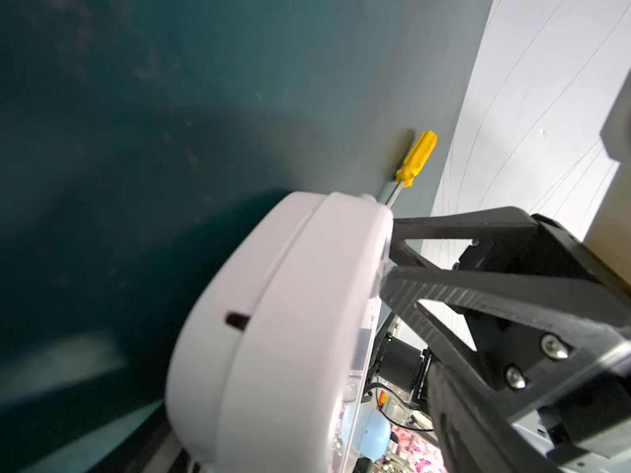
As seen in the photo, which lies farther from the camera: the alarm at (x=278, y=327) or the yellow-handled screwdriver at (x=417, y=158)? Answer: the yellow-handled screwdriver
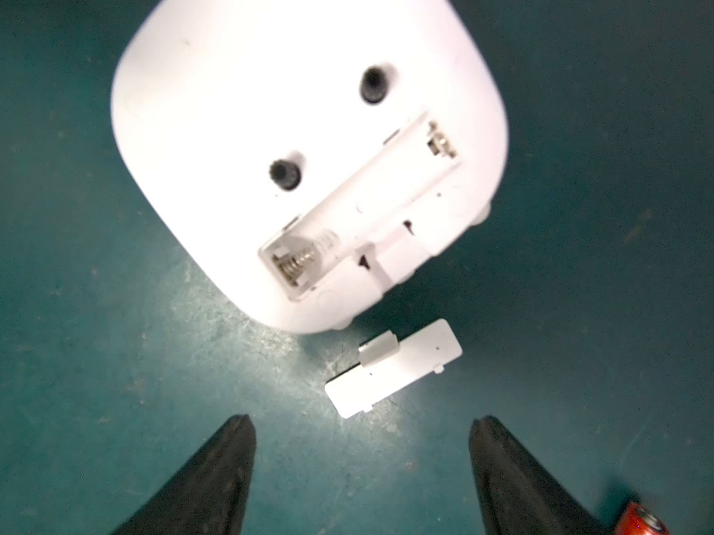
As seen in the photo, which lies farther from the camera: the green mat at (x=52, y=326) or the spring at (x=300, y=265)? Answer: the green mat
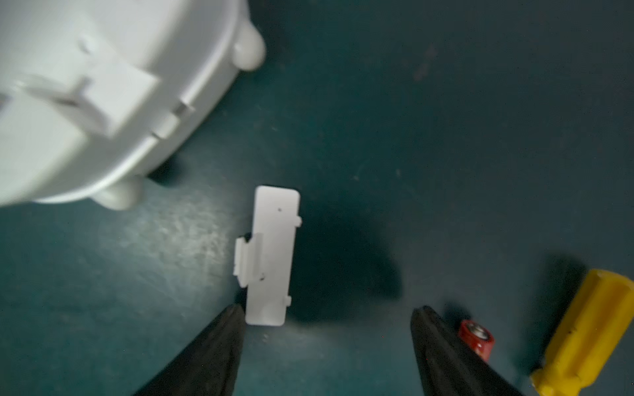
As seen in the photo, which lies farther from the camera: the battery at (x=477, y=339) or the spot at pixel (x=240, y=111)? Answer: the battery at (x=477, y=339)
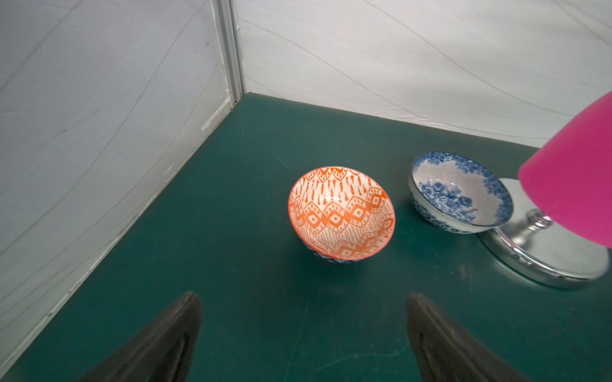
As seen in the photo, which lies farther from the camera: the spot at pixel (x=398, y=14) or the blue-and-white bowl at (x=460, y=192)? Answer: the spot at pixel (x=398, y=14)
